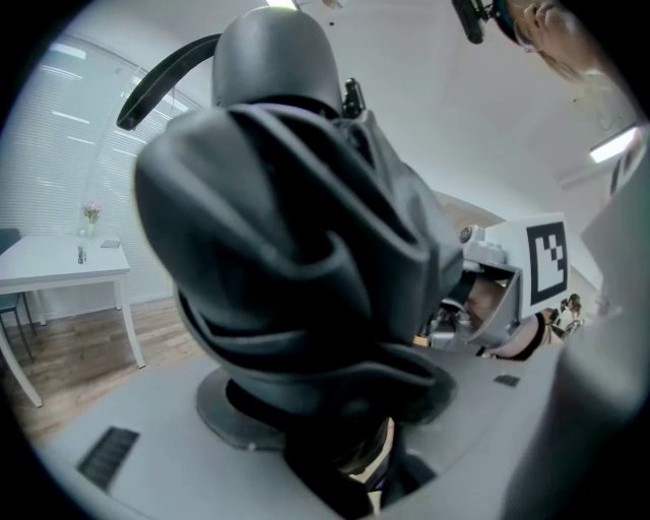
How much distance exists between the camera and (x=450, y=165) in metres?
1.541

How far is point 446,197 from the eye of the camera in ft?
5.403

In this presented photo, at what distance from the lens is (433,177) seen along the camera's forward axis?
1.674 metres

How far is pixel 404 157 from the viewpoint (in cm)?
174.3

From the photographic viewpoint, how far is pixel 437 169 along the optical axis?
5.336 ft
